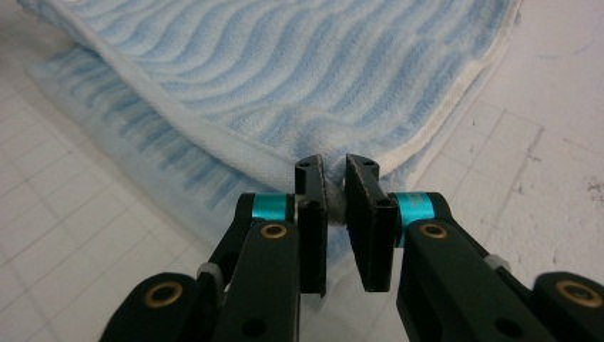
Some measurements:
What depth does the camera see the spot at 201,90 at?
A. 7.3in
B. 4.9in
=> A.
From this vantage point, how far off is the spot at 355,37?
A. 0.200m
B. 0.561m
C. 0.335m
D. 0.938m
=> A.
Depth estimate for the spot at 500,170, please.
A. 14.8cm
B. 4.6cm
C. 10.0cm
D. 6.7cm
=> A.
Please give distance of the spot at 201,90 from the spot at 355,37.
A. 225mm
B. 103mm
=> B.
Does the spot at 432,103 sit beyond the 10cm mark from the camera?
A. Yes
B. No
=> A.
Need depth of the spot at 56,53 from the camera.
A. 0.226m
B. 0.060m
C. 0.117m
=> A.
